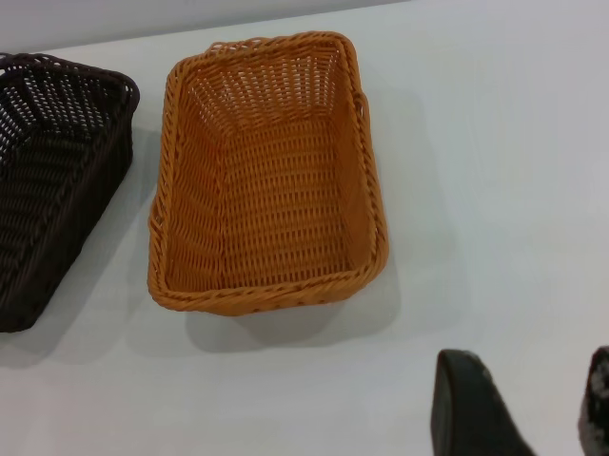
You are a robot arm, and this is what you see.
Question: Which is closer to the camera if you compare the brown basket @ (x=267, y=180) and the spot at (x=324, y=408)?
Answer: spot at (x=324, y=408)

Question: how far the brown basket @ (x=267, y=180) from the spot at (x=358, y=96)
Report lengths in millimeters. Just the number.
Answer: 125

Question: distance from camera to the spot at (x=386, y=130)? Report lengths in millimeters. Just the number.
Answer: 605

Question: So how far away from us is the spot at (x=270, y=234) in this picture? Report lengths in millimeters. Just the number.
Answer: 554

Question: Tell me the distance from the viewpoint to the spot at (x=275, y=302). Report lengths in millimeters. Just the number.
Answer: 456

Question: What is the depth value of the spot at (x=396, y=395)? Report lengths in millimeters. Just the number.
Answer: 466

Question: Depth estimate for the spot at (x=358, y=96), please. Report lengths in millimeters. Just the number.
Answer: 534

